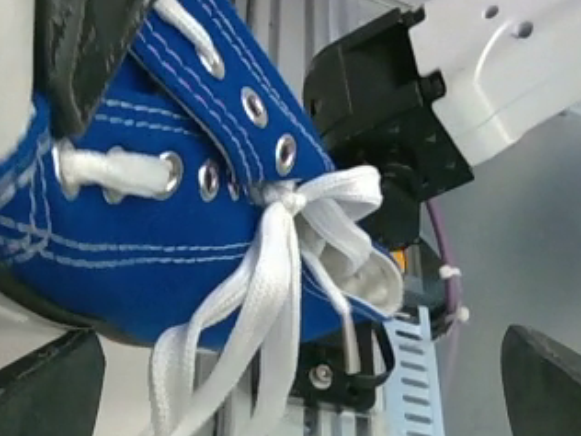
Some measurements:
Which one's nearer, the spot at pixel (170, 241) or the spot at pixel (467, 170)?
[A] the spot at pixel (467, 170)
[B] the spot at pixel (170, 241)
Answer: B
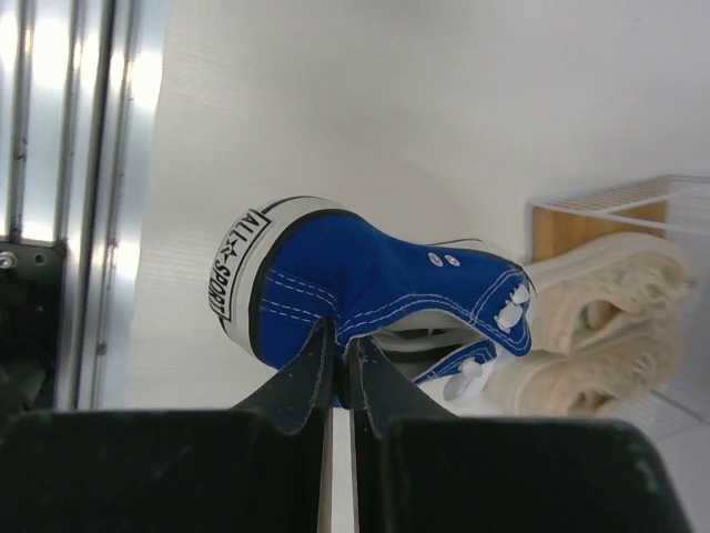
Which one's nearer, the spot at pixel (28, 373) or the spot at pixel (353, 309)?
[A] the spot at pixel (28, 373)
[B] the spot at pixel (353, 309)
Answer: B
